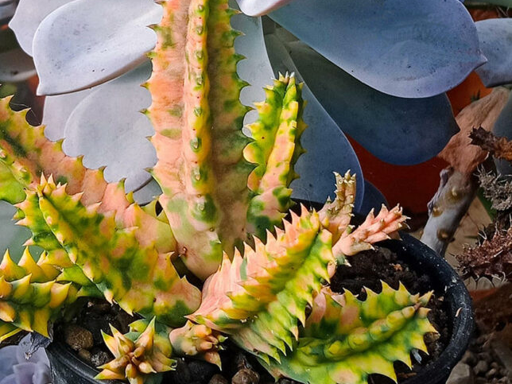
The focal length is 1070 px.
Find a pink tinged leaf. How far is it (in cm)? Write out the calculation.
Pixel: (94, 40)
Edge pixels: (38, 71), (159, 5)
Size in the image = √((159 - 38)² + (71 - 5)²) = 138 px
Actual size ≈ 3.7 cm
Distance = focal length · actual size / size in the image = 1070 · 3.7 / 138 = 28.7 cm
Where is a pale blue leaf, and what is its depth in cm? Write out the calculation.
Pixel: (389, 34)
Edge pixels: (276, 10), (482, 56)
Size in the image = √((482 - 276)² + (56 - 10)²) = 211 px
Actual size ≈ 5.7 cm
Distance = focal length · actual size / size in the image = 1070 · 5.7 / 211 = 28.9 cm
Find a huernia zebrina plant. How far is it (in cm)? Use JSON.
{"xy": [191, 222], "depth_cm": 25.2}
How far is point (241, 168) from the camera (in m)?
0.25
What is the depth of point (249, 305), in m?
0.22
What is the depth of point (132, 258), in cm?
24.5
